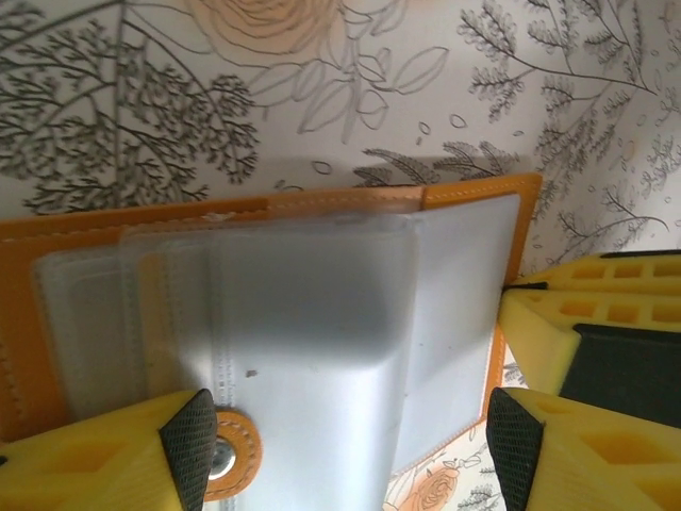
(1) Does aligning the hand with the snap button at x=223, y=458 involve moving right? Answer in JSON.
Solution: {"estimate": false}
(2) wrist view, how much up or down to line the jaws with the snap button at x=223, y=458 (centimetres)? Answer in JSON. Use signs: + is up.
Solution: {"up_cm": -1.4}
